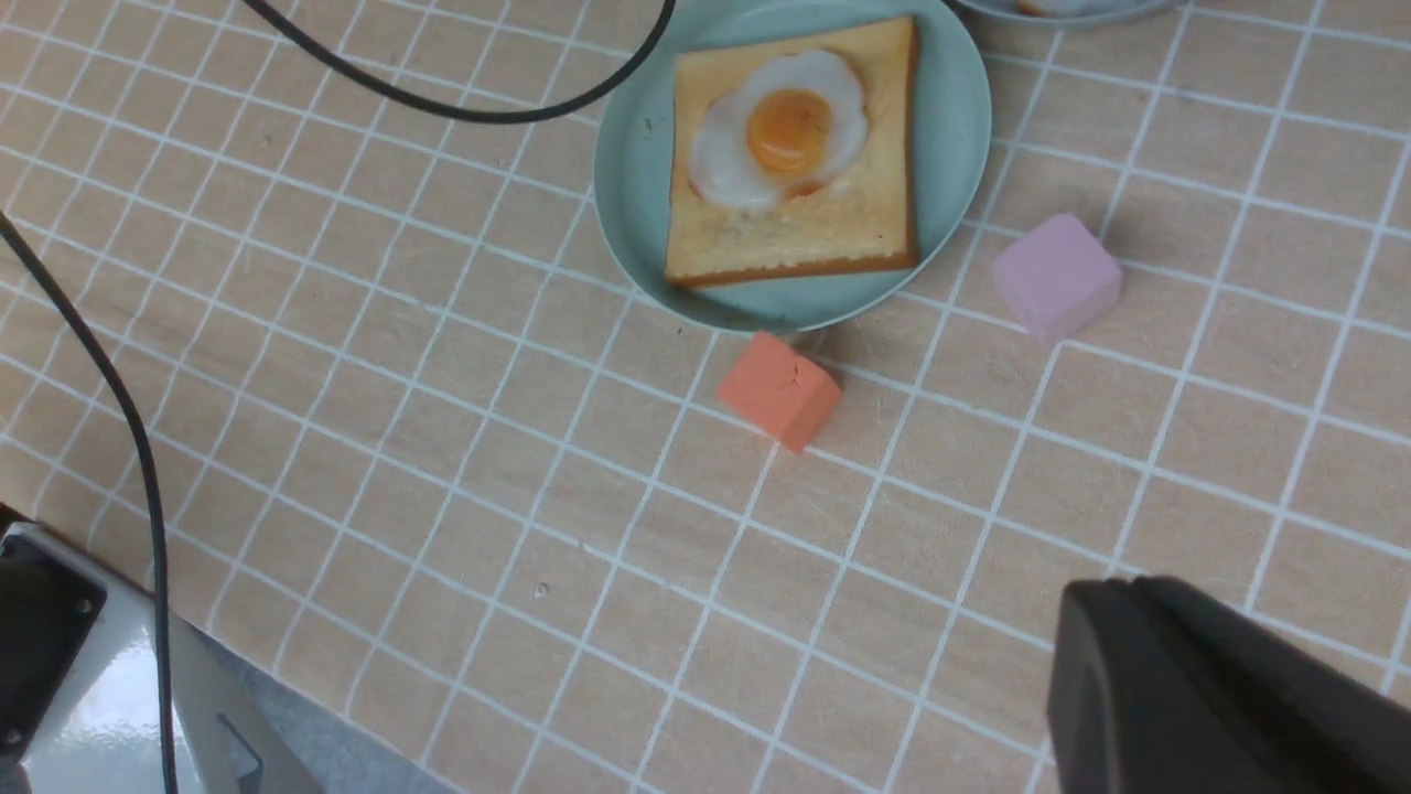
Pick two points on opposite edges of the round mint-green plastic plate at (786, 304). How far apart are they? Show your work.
Real span ~ 18.4 cm
Opposite edges: (595, 165), (983, 165)
Span in the image = 983 - 595 = 388 px
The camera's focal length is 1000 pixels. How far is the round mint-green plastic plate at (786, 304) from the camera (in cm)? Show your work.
Depth = focal length * real span / span in the image = 1000 * 18.4 / 388 = 47.4 cm
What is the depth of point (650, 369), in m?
0.471
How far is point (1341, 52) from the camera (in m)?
0.411
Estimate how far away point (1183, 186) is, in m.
0.417
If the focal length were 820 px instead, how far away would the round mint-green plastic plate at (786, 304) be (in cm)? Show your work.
Depth = focal length * real span / span in the image = 820 * 18.4 / 388 = 38.9 cm
